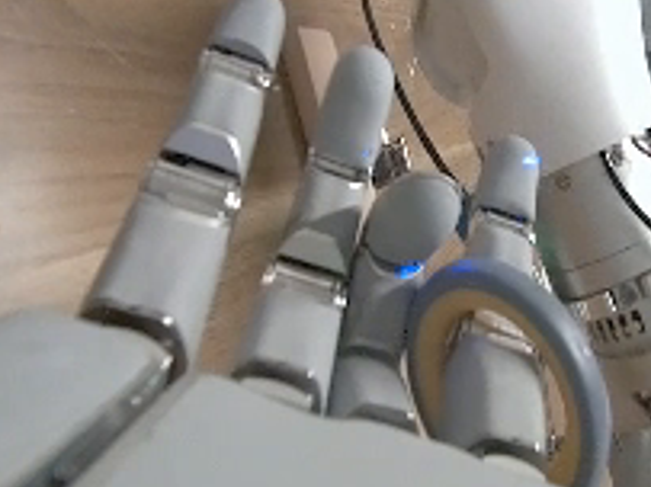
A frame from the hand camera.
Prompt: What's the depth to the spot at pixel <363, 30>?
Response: That's 426 mm.

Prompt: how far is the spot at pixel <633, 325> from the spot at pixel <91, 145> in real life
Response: Somewhere around 194 mm.

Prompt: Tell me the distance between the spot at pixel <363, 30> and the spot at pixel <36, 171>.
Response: Close to 252 mm.

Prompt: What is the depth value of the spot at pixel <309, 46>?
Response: Roughly 344 mm.

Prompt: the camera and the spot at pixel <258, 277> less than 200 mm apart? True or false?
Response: False.

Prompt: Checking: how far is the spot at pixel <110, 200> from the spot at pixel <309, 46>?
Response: That's roughly 142 mm.

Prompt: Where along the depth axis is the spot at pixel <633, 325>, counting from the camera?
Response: Roughly 251 mm.

